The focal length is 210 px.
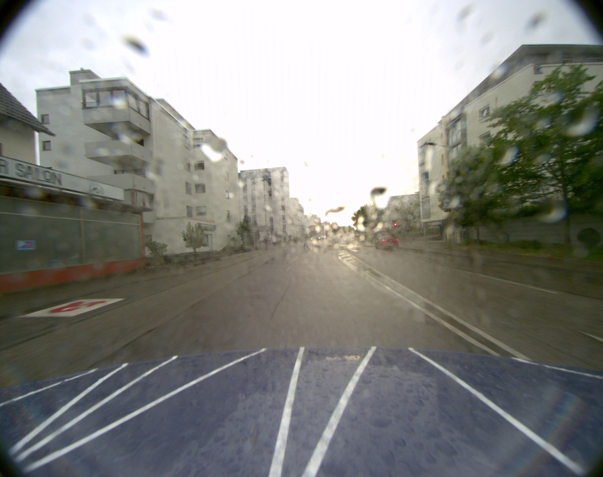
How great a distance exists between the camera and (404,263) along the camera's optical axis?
12144 mm

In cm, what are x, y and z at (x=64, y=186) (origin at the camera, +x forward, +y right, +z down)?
(765, -862, -194)

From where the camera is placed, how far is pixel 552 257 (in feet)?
34.3

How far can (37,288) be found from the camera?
7.21 meters

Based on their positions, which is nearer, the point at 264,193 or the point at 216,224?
the point at 216,224

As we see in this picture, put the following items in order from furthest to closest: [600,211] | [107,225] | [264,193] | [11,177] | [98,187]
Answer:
1. [264,193]
2. [600,211]
3. [107,225]
4. [98,187]
5. [11,177]

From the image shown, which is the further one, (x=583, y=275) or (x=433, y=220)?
(x=433, y=220)

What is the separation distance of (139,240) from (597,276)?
1925 centimetres

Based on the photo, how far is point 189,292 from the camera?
22.7 feet

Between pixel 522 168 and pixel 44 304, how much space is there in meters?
21.6

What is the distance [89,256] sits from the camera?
8.95m

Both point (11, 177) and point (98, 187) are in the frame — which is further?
point (98, 187)

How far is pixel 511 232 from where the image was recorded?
51.6 feet

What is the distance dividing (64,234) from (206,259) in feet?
21.4

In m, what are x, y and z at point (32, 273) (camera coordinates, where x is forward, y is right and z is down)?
(7.15, -9.11, 1.10)

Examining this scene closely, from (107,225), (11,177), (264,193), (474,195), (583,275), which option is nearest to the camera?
(11,177)

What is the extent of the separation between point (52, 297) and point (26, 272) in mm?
2067

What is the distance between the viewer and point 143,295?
6.47 metres

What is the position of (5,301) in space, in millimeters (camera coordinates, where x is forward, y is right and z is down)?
(5842, -8196, 1683)

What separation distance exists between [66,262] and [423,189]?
36.6m

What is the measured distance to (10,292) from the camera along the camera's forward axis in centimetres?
658

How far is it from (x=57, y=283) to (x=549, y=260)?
21202 mm

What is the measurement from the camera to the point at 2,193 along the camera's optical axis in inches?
254
